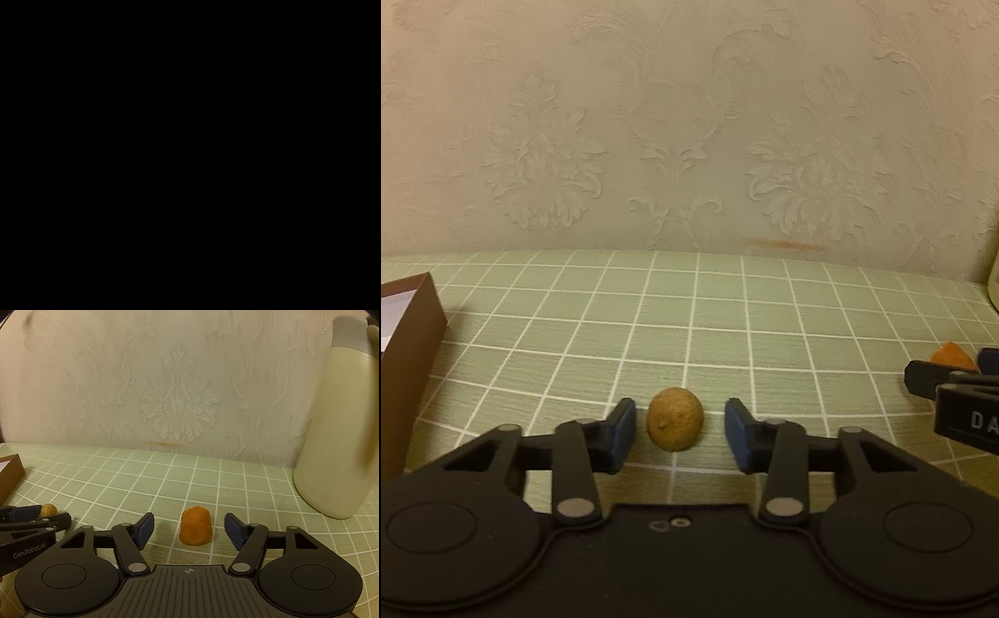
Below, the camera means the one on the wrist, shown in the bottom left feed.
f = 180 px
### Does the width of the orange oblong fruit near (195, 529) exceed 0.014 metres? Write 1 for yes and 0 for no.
1

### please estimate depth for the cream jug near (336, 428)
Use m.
0.145 metres.

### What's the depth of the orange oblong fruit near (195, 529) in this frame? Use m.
0.155 metres.

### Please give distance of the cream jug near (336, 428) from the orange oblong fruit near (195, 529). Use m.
0.191 metres.

